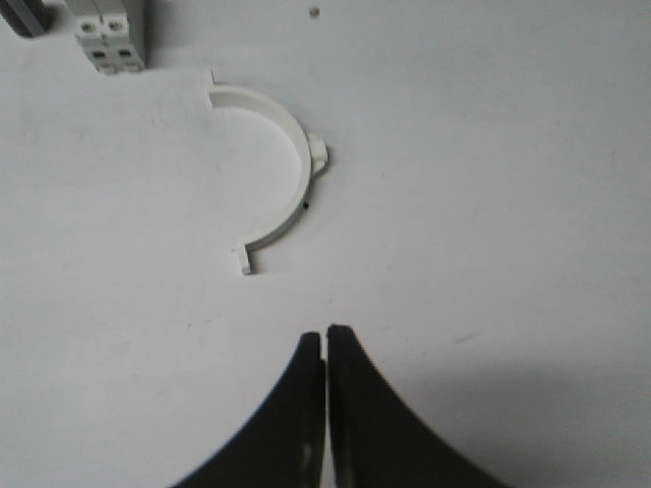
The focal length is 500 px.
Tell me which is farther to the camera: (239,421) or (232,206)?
(232,206)

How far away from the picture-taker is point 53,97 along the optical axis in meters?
0.36

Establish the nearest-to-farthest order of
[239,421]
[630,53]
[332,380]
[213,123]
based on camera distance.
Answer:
1. [332,380]
2. [239,421]
3. [213,123]
4. [630,53]

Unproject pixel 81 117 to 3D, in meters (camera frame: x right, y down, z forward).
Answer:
(-0.171, -0.082, 0.359)

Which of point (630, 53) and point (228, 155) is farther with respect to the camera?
point (630, 53)

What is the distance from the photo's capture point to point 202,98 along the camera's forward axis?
14.53 inches

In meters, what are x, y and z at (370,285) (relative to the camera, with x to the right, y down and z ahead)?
(0.032, 0.035, 0.334)

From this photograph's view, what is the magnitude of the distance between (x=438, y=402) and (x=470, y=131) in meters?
0.19

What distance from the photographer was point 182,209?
343mm

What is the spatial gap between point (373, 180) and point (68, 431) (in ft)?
0.82

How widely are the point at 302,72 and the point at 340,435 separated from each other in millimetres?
327

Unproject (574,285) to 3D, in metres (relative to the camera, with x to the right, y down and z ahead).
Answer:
(0.170, 0.036, 0.341)

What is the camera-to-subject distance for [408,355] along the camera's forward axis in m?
0.32

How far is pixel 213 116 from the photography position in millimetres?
365

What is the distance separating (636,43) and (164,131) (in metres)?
0.37

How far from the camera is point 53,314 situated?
1.046 ft

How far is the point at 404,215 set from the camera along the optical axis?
0.35m

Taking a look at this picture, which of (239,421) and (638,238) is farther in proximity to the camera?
(638,238)

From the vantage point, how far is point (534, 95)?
1.255ft

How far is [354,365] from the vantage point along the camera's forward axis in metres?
0.09

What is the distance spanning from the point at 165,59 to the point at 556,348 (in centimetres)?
34.2

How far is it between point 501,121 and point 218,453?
35.7 centimetres

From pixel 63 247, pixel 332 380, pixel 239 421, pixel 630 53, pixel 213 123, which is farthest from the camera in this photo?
pixel 630 53
